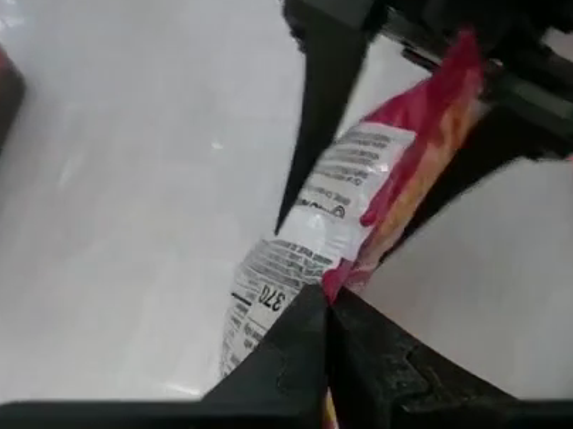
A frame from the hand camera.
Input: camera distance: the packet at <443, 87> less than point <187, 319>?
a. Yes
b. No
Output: a
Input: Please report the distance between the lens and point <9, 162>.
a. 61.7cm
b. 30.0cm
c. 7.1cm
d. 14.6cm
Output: b
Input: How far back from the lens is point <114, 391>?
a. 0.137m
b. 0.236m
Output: b
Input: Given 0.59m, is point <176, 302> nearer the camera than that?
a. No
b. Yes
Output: b
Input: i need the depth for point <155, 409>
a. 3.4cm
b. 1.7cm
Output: a
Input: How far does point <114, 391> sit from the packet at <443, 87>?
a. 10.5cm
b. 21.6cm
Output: b
